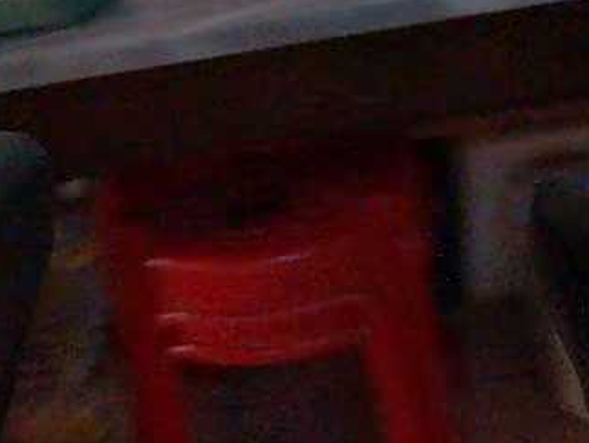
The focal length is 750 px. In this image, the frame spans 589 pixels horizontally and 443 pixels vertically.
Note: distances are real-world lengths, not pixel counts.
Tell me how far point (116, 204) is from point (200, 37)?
1.216 feet

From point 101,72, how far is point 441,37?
6.23 inches

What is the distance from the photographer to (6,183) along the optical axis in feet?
0.274

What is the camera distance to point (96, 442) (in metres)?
0.997

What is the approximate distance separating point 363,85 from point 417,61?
0.027 meters

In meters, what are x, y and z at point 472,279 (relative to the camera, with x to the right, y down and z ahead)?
(0.245, 0.078, 1.064)

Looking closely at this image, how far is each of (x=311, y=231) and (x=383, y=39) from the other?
0.290 m

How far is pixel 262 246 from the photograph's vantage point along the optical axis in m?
0.609

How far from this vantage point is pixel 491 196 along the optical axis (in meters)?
0.969

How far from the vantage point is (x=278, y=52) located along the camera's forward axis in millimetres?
337

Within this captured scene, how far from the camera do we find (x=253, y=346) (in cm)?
65.0

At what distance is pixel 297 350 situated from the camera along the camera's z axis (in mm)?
652

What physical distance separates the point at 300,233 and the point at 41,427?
0.591 metres

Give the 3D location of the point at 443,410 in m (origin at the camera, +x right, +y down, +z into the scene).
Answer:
(0.142, 0.181, 0.753)

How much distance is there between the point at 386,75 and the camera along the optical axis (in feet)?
1.140

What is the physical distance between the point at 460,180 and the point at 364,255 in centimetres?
38.9

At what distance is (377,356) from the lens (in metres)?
0.682

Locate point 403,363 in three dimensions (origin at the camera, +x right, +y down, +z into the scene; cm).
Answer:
(9.5, 12.4, 68.7)
